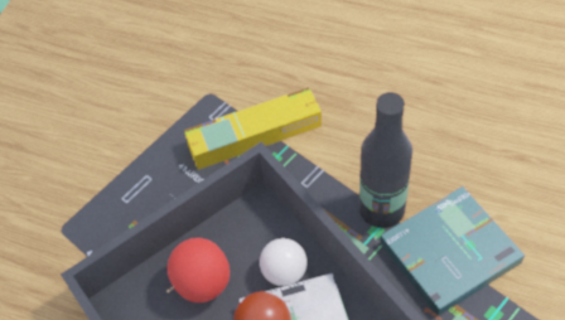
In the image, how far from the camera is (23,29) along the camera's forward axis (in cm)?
130.2

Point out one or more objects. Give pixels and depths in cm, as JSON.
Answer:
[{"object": "box", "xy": [254, 127], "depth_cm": 112.6}, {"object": "ball", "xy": [283, 262], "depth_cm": 99.7}]

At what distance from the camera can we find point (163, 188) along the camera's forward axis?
112.8cm

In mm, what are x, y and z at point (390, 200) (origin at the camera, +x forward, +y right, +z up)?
(1018, 130, -49)

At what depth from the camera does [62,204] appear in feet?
3.687

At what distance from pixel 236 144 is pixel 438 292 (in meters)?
0.327

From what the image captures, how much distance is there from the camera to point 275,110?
1.140 metres

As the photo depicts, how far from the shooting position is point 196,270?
38.42 inches

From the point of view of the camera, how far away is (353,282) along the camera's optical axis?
1.036 metres

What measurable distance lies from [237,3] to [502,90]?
42.2 cm

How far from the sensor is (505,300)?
101.7 centimetres

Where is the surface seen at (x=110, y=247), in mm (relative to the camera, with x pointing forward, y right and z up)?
(1000, -209, -106)

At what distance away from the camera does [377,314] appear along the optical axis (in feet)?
3.324

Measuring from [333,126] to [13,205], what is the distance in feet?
1.498
